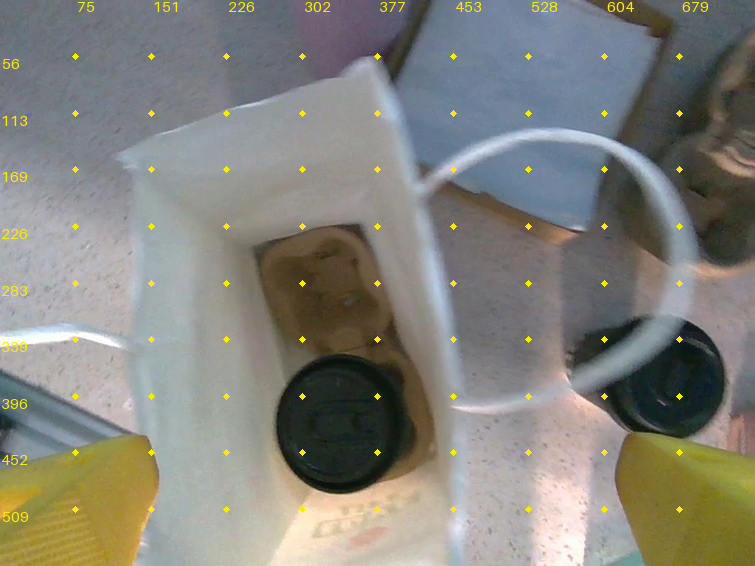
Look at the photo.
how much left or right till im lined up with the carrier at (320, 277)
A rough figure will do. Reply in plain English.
About 56 millimetres left.

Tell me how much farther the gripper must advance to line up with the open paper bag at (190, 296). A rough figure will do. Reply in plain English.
Still 143 millimetres.

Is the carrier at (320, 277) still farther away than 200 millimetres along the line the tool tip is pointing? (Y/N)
Y

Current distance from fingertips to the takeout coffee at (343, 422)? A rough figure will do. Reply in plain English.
203 millimetres in a straight line.

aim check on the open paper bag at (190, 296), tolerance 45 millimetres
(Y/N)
N

